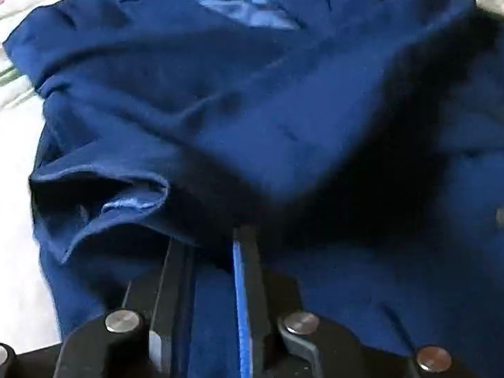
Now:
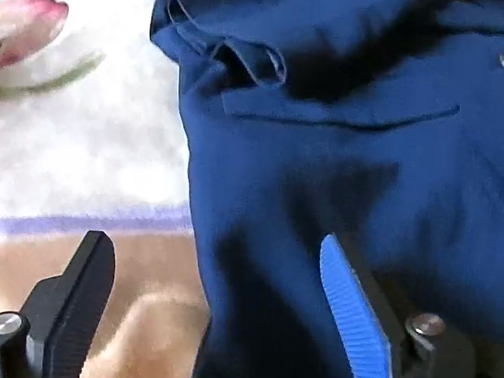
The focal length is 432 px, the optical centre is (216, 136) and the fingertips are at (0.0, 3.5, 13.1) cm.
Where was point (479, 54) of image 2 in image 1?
[468, 208]
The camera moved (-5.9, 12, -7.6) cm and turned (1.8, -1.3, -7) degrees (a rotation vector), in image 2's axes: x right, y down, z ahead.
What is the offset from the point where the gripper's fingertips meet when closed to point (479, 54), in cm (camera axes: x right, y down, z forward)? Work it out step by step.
Same point in image 1: (468, 208)
Lens distortion: too large to triangulate
Depth ≈ 26.5 cm
Right of the camera ≈ 19.0 cm
Down from the camera ≈ -5.9 cm
Offset = (right, down, depth) - fingertips = (19.0, -5.9, 26.5) - (0.0, 3.5, 13.1) = (19.0, -9.4, 13.4) cm
Would the fingertips close on that exact spot? no
